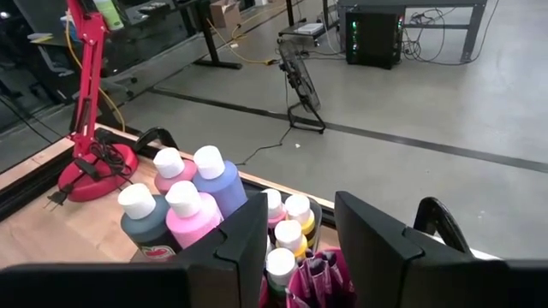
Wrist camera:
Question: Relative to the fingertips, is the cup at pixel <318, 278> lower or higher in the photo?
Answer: Lower.

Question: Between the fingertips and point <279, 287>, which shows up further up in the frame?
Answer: The fingertips.

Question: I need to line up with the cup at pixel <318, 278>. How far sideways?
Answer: Right 2.1 cm.

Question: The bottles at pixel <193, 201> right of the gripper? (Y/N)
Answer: N.

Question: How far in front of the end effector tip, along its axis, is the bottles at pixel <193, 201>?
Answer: 12.5 cm.

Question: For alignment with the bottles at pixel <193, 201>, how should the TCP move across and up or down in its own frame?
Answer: Left 9.0 cm, then down 7.4 cm.

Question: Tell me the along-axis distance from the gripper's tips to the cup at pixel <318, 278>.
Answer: 7.7 cm.

